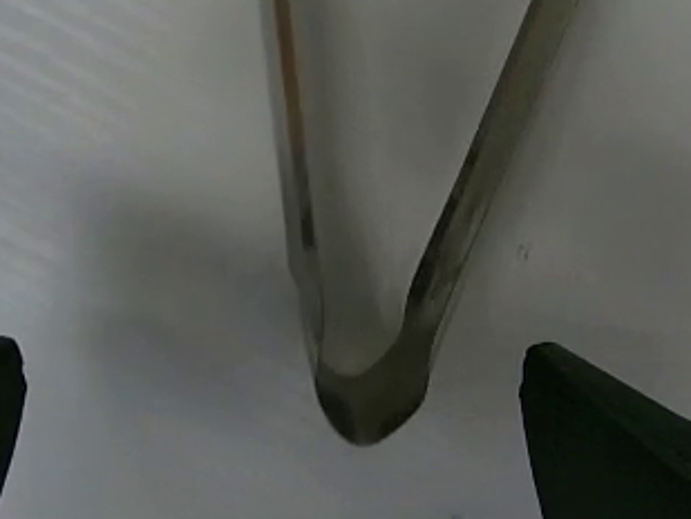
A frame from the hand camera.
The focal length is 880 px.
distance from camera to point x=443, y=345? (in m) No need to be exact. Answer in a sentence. In camera coordinates, point x=443, y=345 has a depth of 0.18 metres.
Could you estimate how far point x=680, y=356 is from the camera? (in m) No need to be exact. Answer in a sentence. The depth of point x=680, y=356 is 0.18 metres.
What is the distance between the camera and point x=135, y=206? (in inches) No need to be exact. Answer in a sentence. Seen from the camera, point x=135, y=206 lies at a depth of 6 inches.
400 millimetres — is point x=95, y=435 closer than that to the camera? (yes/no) yes
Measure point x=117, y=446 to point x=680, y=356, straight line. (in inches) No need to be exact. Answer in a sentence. The Euclidean distance from point x=117, y=446 to point x=680, y=356 measures 5 inches.
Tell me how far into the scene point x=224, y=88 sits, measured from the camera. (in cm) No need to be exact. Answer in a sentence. Point x=224, y=88 is at a depth of 16 centimetres.
